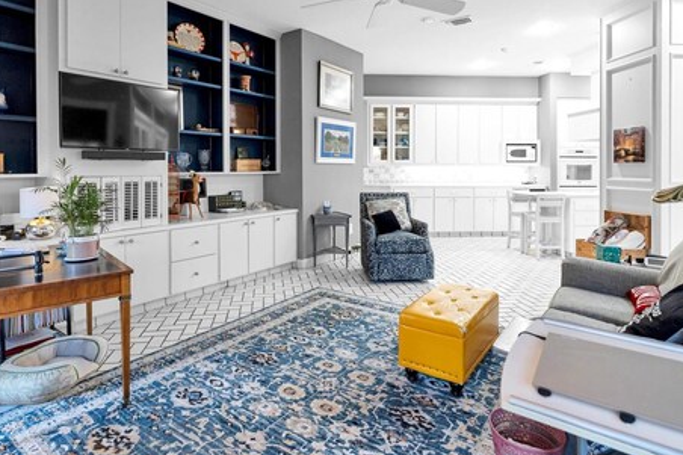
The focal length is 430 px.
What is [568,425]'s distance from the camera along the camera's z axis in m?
1.02

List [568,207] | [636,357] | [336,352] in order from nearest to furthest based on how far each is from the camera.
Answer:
[636,357]
[336,352]
[568,207]

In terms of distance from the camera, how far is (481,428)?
211cm

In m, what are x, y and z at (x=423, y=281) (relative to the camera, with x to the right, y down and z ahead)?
(0.92, 0.61, 4.91)

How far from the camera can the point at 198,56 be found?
176 inches

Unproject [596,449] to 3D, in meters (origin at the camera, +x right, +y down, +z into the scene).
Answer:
(1.10, 0.96, 1.91)

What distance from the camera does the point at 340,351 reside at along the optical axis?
9.72ft

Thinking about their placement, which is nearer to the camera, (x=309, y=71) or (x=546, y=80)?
(x=309, y=71)

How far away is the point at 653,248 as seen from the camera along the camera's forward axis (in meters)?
4.21

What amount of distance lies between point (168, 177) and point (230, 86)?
1.39 meters

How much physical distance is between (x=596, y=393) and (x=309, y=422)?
1416mm

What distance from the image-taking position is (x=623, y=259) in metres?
3.62

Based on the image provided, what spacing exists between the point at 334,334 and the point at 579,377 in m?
2.23

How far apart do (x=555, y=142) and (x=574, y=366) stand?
7446 mm

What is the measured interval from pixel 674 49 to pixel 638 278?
2.70 metres

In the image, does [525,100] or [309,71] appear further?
[525,100]

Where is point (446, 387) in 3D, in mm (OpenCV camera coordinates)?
(589, 901, 2479)

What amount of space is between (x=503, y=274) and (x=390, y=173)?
140 inches

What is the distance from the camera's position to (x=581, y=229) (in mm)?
7121

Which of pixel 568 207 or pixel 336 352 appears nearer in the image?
pixel 336 352

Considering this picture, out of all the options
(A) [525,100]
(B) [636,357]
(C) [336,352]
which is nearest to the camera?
(B) [636,357]

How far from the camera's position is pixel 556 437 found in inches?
66.3

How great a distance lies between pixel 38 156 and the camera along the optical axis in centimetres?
329
